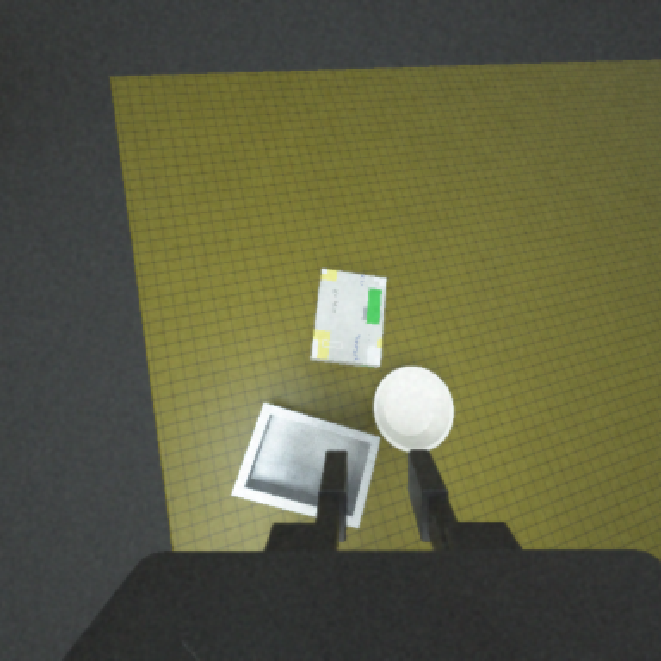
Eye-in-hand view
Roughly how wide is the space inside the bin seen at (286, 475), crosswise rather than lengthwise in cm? about 6.5 cm
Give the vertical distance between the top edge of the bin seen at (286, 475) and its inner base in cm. about 5.0 cm
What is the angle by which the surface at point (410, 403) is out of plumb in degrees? about 90 degrees
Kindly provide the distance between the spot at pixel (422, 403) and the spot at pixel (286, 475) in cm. about 16.9 cm
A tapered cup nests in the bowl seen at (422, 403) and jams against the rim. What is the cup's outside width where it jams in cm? about 8.5 cm
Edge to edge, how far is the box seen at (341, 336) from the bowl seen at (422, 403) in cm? about 1.4 cm
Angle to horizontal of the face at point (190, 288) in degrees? about 0 degrees
